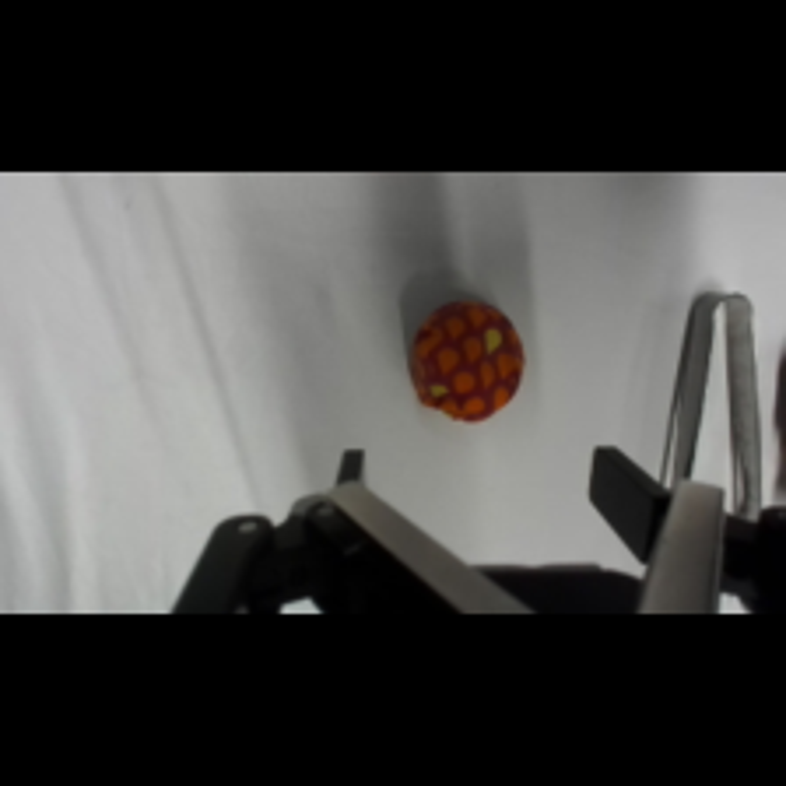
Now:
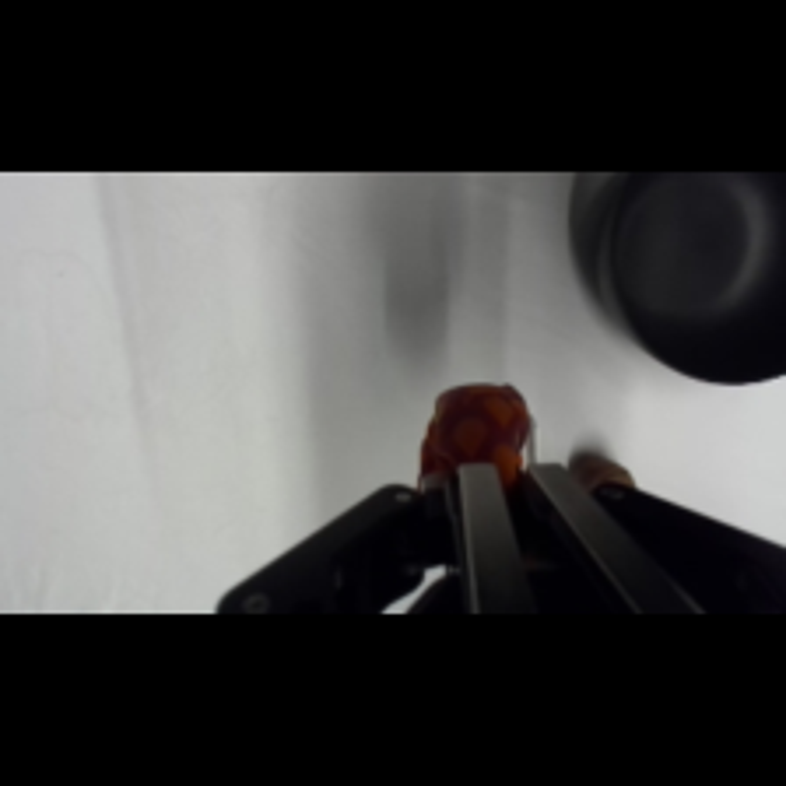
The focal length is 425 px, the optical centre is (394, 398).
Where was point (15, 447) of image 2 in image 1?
[113, 429]
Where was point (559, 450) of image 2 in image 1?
[769, 343]
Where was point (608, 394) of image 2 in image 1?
out of view
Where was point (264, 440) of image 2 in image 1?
[396, 381]
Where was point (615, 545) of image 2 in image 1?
on the gripper
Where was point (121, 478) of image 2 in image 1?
[235, 450]
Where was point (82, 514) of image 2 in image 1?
[198, 495]
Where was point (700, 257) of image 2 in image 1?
out of view
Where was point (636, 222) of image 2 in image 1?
out of view
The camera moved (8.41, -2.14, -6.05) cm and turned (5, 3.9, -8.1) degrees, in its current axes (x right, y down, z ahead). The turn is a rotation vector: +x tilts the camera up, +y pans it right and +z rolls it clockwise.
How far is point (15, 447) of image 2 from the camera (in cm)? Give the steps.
Same point in image 1: (113, 429)
Lens distortion: small
Corrected for the turn = (113, 429) rotated by (-5, -3.9, 8.1) degrees = (63, 424)
Shift in x = 63 − 15 = 48 px
Pixels from centre = 63 − 394 = -331 px
Depth = (focal length × move right − pixels from centre × move ahead) / shift = (425 × 8.41 − (-331) × (-6.05)) / 48 = (3574.25 − 2002.55) / 48 = 1571.7 / 48 = 32.7 cm
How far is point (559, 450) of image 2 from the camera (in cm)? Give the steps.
Same point in image 1: (769, 343)
Lens distortion: small
Corrected for the turn = (769, 343) rotated by (-5, -3.9, 8.1) degrees = (721, 430)
Shift in x = 721 − 559 = 162 px
Pixels from centre = 721 − 394 = 327 px
Depth = (focal length × move right − pixels from centre × move ahead) / shift = (425 × 8.41 − 327 × (-6.05)) / 162 = (3574.25 − (-1978.35)) / 162 = 5552.6 / 162 = 34.3 cm
